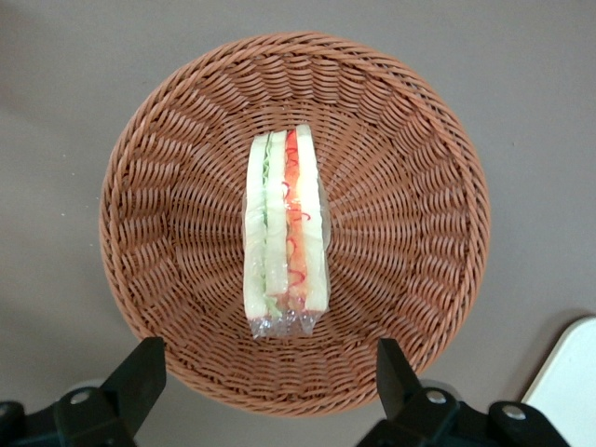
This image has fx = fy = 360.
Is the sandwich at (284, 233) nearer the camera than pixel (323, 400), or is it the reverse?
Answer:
The sandwich at (284, 233), it seems.
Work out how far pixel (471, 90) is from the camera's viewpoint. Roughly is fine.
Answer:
That's 12 inches.
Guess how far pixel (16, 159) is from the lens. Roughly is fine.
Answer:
Around 13 inches.
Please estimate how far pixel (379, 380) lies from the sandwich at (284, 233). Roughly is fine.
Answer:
About 4 inches apart.
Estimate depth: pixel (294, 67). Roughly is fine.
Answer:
Maybe 10 inches.
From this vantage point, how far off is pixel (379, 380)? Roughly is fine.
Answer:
It's about 6 inches away.
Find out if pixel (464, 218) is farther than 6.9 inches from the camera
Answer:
Yes.
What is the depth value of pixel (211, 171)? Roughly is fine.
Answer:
The depth is 12 inches.
